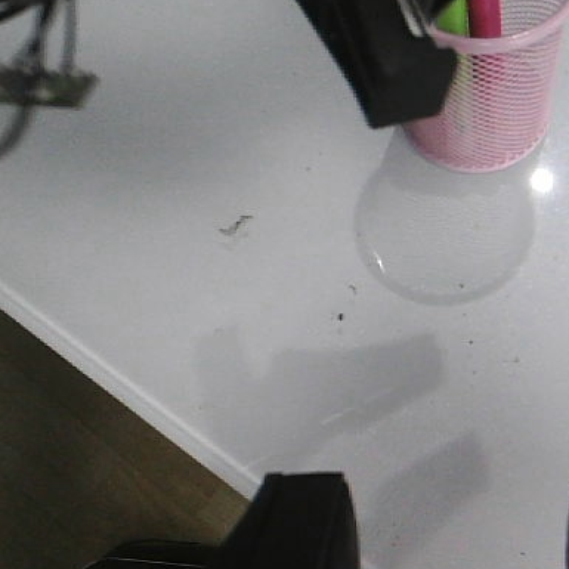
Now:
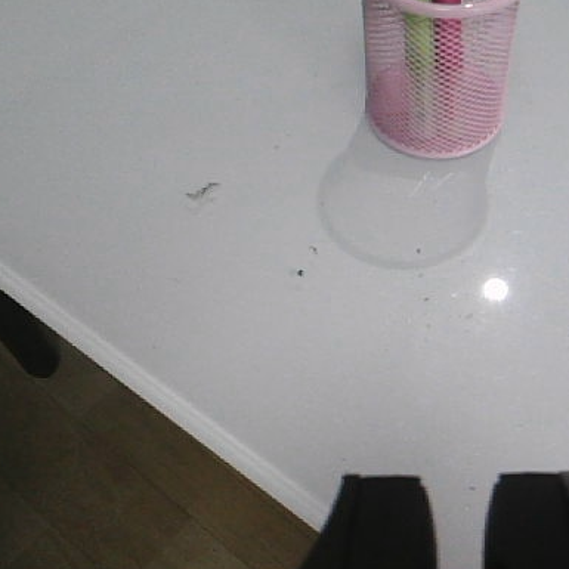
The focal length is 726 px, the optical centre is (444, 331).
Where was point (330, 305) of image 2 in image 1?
[373, 351]
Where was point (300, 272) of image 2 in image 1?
[340, 316]
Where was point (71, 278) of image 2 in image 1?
[113, 332]
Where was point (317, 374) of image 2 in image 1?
[363, 429]
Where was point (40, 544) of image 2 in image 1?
[115, 476]
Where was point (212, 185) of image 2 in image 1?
[244, 218]
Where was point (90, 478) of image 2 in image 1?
hidden
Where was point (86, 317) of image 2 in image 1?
[132, 375]
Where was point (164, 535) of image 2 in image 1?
hidden
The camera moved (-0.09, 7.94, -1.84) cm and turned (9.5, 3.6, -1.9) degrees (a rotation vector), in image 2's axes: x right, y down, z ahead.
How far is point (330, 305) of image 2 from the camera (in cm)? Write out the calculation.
Match in image 1: (373, 351)
Lens distortion: small
Corrected for the turn = (373, 351) rotated by (-9.5, -3.6, 1.9) degrees = (322, 471)
Parallax in y = 471 - 305 = 166 px
Pixels from centre = 471 - 331 = 140 px
Depth = (focal length × move down - pixels from centre × move ahead) / parallax = (726 × 7.94 - 140 × (-1.84)) / 166 = (5764.44 - (-257.6)) / 166 = 6022.04 / 166 = 36.3 cm
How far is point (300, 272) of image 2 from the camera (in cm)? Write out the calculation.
Match in image 1: (340, 316)
Lens distortion: small
Corrected for the turn = (340, 316) rotated by (-9.5, -3.6, 1.9) degrees = (290, 433)
Parallax in y = 433 - 272 = 161 px
Pixels from centre = 433 - 331 = 102 px
Depth = (focal length × move down - pixels from centre × move ahead) / parallax = (726 × 7.94 - 102 × (-1.84)) / 161 = (5764.44 - (-187.68)) / 161 = 5952.12 / 161 = 37.0 cm
